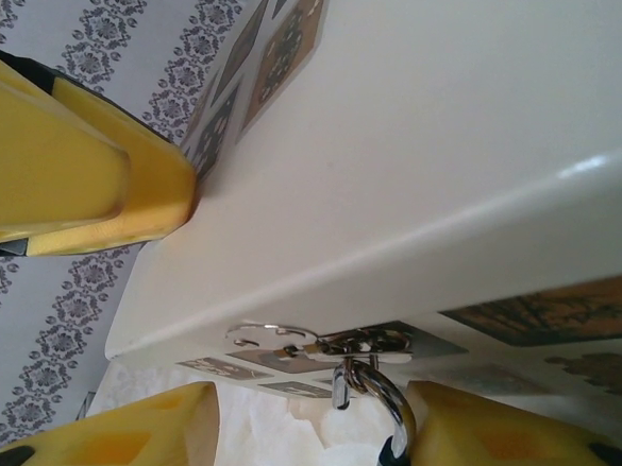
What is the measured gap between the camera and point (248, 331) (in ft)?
0.28

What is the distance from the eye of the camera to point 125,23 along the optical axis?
65.3 centimetres

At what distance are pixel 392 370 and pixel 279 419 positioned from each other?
10.9 centimetres

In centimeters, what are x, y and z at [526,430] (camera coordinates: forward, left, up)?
(6.9, -3.7, -3.4)

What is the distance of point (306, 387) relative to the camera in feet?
0.48

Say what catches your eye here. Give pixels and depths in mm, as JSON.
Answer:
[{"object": "latch", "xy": [341, 341], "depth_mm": 81}, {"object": "cream box", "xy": [416, 144], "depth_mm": 48}]

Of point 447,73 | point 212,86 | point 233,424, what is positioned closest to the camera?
point 447,73

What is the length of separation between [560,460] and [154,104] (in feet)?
2.39

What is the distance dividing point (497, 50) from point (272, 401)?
192 mm

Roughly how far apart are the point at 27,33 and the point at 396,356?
2.420ft

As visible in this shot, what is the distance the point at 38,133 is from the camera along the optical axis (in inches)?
3.16

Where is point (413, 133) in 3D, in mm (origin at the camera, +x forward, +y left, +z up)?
(49, -12, 12)

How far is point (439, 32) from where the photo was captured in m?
0.05

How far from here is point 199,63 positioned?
2.316 feet

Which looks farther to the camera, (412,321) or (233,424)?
(233,424)

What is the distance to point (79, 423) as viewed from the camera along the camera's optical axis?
0.07 m

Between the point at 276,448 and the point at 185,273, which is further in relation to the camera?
the point at 276,448

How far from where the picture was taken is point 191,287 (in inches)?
3.70
